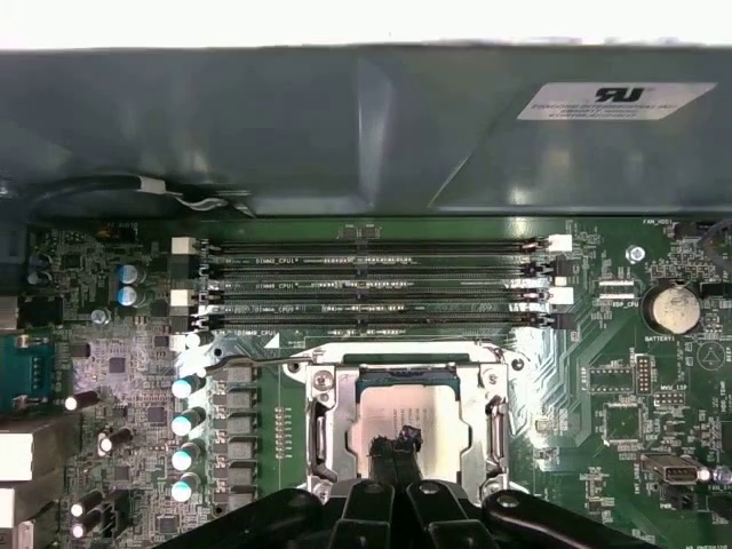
[request] How far do you reckon the surface at [574, 491] is from the surface at [201, 361]?
[reply] 0.169 m
[request] is the camera less than 0.41 m away from the surface at [201, 361]
[reply] Yes
[request] What distance separates the surface at [90, 324] from the surface at [279, 313]?
[reply] 0.082 m
[request] Compute the depth of the surface at [574, 491] in camera coordinates.
[reply] 0.192 m
[request] Tell me how far into the scene the surface at [484, 416] sits, measured from the camera.
[reply] 0.187 m
[request] I want to know how far the surface at [90, 324] is from the camera.
[reply] 0.193 m
[request] need distance the surface at [541, 398] to the surface at [484, 416]
[reply] 0.028 m
